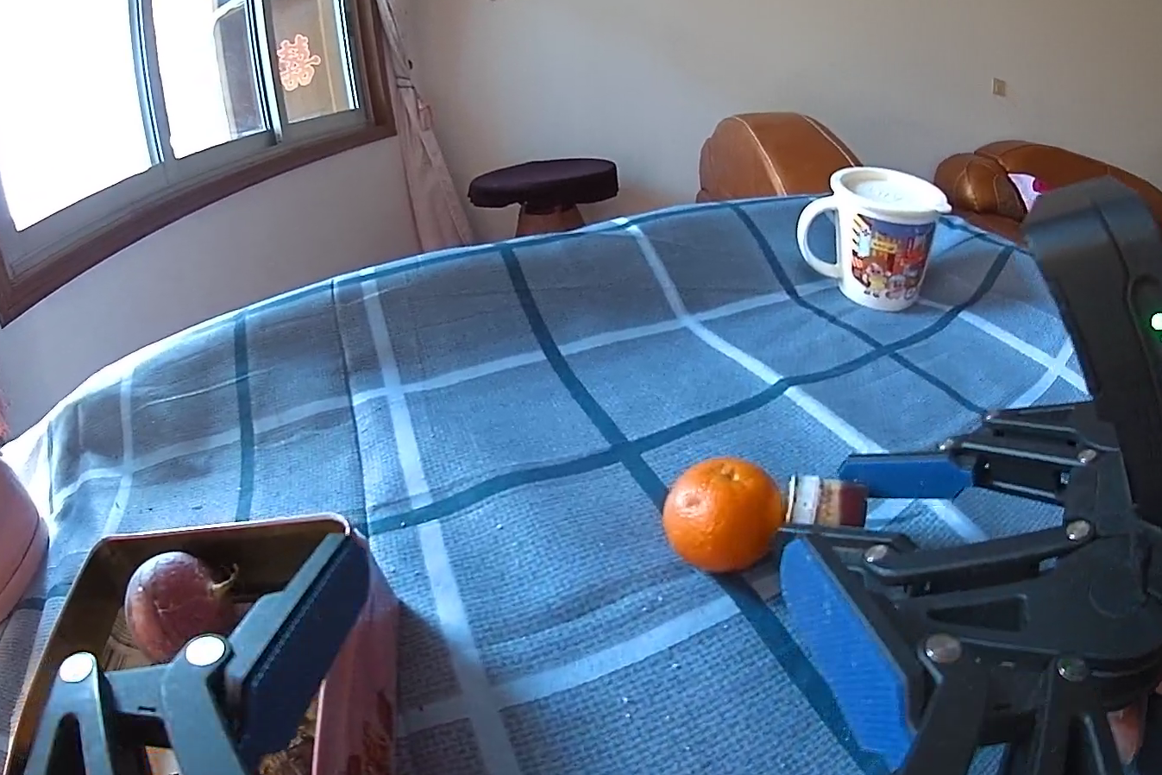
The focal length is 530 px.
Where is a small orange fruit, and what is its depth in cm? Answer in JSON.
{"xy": [724, 511], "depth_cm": 18.4}
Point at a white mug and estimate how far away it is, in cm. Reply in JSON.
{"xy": [887, 211], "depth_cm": 31.4}
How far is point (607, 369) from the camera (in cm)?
32.8
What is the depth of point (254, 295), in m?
1.30
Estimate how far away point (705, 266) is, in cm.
39.5
